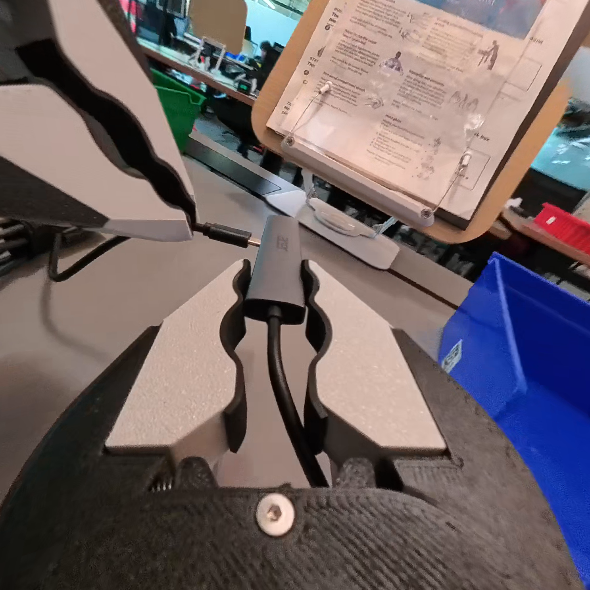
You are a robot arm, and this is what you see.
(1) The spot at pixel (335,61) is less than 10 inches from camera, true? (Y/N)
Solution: N
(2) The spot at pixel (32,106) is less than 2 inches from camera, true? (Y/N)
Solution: N
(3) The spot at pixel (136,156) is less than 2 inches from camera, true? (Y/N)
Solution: N
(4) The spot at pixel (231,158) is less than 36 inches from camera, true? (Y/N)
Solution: Y
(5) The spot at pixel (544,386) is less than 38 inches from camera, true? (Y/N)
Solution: Y
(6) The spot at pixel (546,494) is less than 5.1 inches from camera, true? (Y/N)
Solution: N
